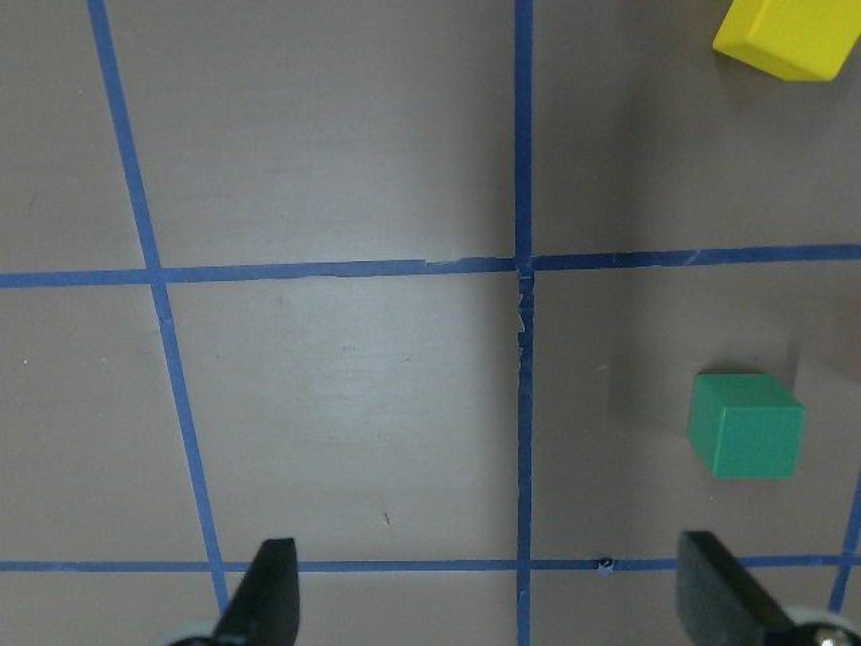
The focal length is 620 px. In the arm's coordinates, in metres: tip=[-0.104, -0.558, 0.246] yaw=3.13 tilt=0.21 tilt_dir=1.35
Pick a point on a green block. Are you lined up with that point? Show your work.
Green block: at (745, 429)
Where the gripper would land: (472, 290)
Offset right in the picture ~ 0.164 m
Offset up in the picture ~ -0.075 m
Picture right, in the arm's axes = (cos(yaw), sin(yaw)) = (cos(3.13), sin(3.13)) = (-1.000, 0.012)
Picture up, in the arm's axes = (-sin(yaw), cos(yaw)) = (-0.012, -1.000)
Move = offset right * picture right + offset up * picture up = 0.164 * (-1.000, 0.012) + (-0.075) * (-0.012, -1.000) = (-0.163, 0.077) m
Target = tip + move = (-0.104, -0.558) + (-0.163, 0.077) = (-0.267, -0.481) m
Distance to move = sqrt((-0.163)**2 + 0.077**2) = 0.180 m
Lined up (within 0.02 m)? 0.180 >= 0.02, so no
